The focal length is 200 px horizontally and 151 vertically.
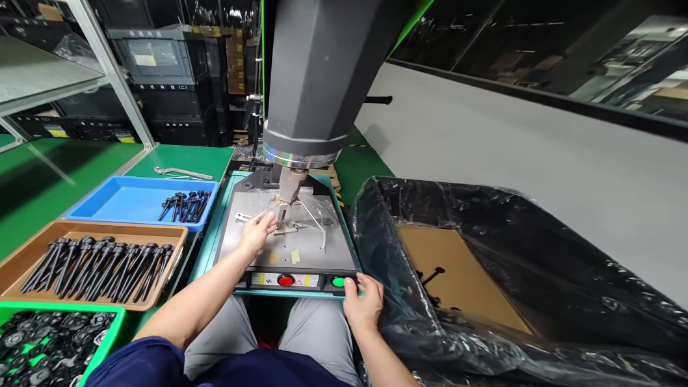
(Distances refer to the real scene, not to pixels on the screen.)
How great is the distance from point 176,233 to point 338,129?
0.54 metres

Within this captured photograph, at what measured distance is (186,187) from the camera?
0.58 meters

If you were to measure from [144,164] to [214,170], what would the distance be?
14.60 inches

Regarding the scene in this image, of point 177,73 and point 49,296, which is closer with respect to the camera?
point 49,296

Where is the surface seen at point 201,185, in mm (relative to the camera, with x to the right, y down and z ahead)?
(-482, -43, 595)

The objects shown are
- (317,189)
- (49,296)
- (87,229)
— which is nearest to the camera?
(49,296)

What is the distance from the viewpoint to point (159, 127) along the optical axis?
1.06 metres

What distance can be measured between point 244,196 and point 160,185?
31.0cm

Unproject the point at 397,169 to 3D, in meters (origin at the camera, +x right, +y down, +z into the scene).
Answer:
(0.472, -0.318, 2.411)

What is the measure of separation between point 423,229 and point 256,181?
2.606 ft

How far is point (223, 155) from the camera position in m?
0.96

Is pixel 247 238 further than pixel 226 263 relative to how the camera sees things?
Yes

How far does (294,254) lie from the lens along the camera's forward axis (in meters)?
0.54

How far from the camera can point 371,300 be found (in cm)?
47.0

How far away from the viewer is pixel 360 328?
0.43 meters

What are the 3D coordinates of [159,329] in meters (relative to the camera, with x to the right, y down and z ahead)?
(-0.254, 0.267, 0.212)

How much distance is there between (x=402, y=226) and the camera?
41.33 inches

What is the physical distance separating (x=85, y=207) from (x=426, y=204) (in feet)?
3.96

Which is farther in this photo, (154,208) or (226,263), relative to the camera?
(154,208)

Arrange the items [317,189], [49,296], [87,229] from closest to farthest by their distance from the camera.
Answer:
[49,296]
[87,229]
[317,189]

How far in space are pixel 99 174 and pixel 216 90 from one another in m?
1.27

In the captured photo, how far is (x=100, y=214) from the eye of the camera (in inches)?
15.58

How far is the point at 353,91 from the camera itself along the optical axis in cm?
27.8
